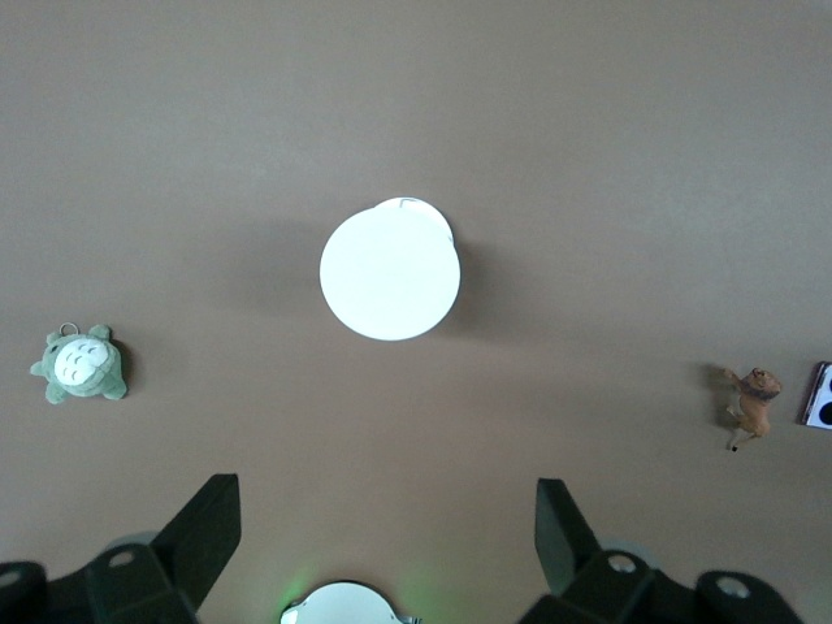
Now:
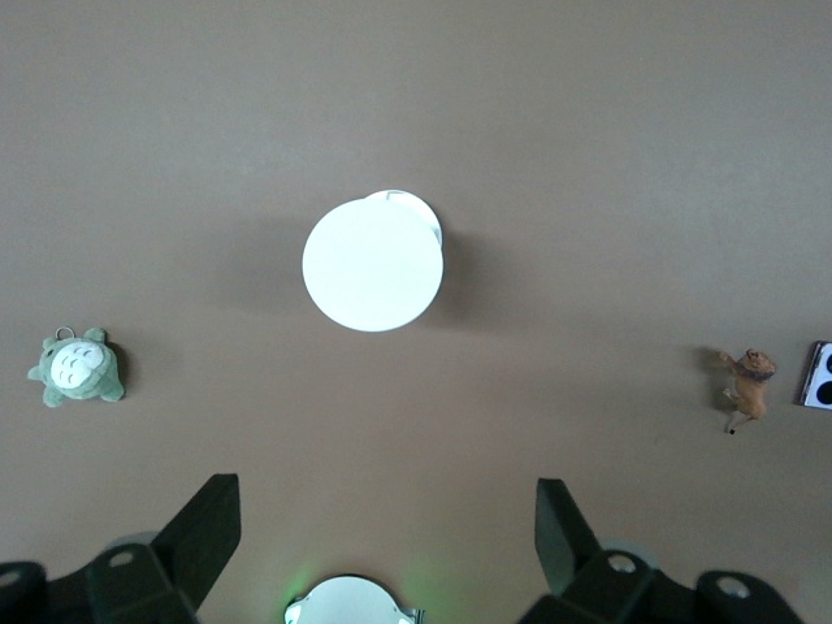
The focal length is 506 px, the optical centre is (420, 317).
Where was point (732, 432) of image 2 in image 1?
[734, 449]
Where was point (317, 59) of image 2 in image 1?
[335, 63]
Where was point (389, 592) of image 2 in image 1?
[386, 599]
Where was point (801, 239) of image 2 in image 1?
[809, 260]
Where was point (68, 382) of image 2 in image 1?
[71, 379]
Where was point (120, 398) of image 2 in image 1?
[122, 396]
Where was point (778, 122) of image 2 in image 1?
[790, 144]
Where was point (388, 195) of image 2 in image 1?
[401, 202]
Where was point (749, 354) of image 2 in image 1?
[755, 372]
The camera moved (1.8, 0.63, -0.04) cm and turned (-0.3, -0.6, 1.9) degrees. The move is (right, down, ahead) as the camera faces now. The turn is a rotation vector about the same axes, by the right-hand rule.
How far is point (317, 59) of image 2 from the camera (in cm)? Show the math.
Match in image 1: (335, 63)
Lens distortion: small
Corrected for the turn = (335, 63) rotated by (0.3, 0.6, -1.9) degrees = (332, 63)
Shift in x = 332 − 317 = 15 px
Pixels from centre = 332 − 420 = -88 px
Depth = (focal length × move right − pixels from centre × move ahead) / shift = (506 × 1.8 − (-88) × (-0.04)) / 15 = (910.8 − 3.52) / 15 = 907.28 / 15 = 60.5 cm
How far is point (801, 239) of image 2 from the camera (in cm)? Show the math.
Match in image 1: (809, 260)
Lens distortion: small
Corrected for the turn = (809, 260) rotated by (0.3, 0.6, -1.9) degrees = (816, 244)
Shift in x = 816 − 801 = 15 px
Pixels from centre = 816 − 420 = 396 px
Depth = (focal length × move right − pixels from centre × move ahead) / shift = (506 × 1.8 − 396 × (-0.04)) / 15 = (910.8 − (-15.84)) / 15 = 926.64 / 15 = 61.8 cm
